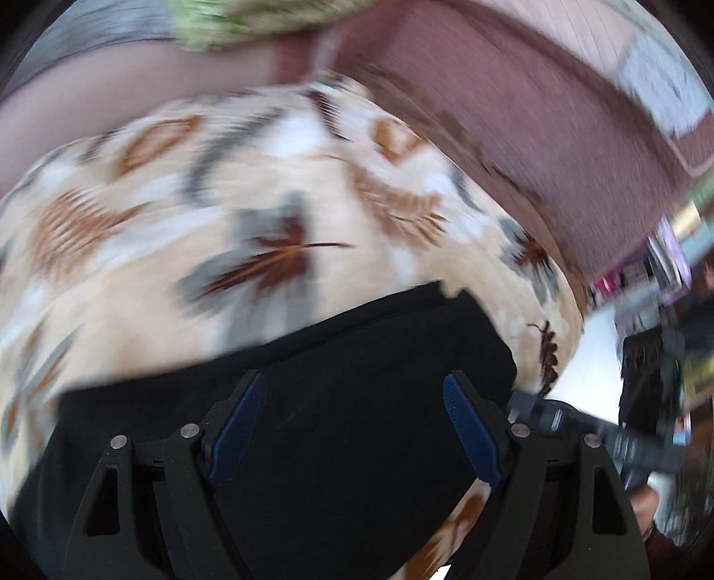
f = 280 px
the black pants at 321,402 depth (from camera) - 6.4 inches
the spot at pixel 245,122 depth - 11.8 inches
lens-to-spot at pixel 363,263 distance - 9.0 inches
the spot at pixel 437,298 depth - 9.5 inches
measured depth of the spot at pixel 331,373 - 6.9 inches
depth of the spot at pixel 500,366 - 9.0 inches
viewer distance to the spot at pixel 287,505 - 4.8 inches
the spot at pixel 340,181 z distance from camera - 9.9 inches
